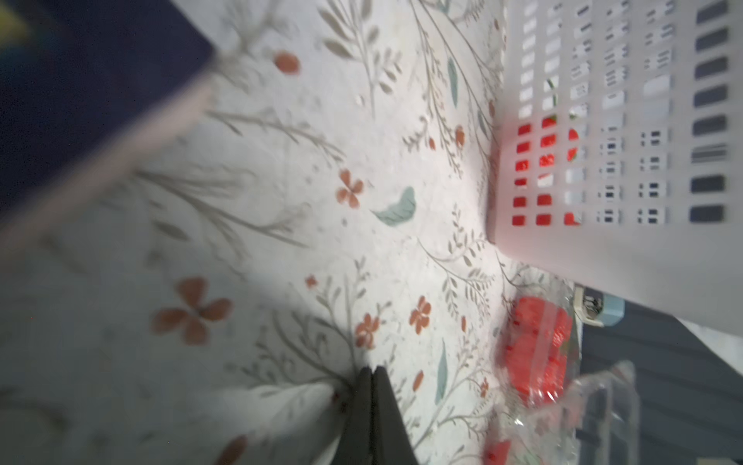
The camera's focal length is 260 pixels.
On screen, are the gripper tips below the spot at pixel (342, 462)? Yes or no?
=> No.
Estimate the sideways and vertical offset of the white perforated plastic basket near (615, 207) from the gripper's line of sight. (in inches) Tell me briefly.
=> Approximately 4.3 inches right and 1.8 inches up.
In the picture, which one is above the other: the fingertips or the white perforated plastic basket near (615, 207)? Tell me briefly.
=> In the picture, the white perforated plastic basket near (615, 207) is above the fingertips.
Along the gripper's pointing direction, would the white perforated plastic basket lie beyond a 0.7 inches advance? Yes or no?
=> Yes
